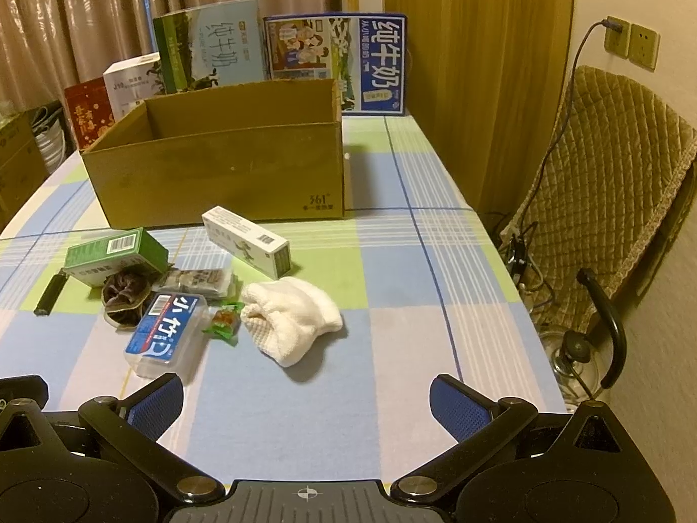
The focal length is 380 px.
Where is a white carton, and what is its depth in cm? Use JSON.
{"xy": [245, 239], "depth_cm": 38.9}
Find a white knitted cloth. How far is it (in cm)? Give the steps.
Pixel: (286, 312)
Edges: (263, 282), (311, 344)
Apparent span = √((311 − 263)² + (344 − 282)²) = 78 px
Physical span ≈ 6.5 cm
Distance = focal length × physical span / apparent span = 380 × 6.5 / 78 = 31.7 cm
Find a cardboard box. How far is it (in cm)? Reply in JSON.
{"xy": [258, 150], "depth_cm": 40.0}
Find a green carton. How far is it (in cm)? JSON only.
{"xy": [132, 250], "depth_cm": 34.0}
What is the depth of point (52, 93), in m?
1.367
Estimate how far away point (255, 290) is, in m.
0.311
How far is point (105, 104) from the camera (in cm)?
66.1
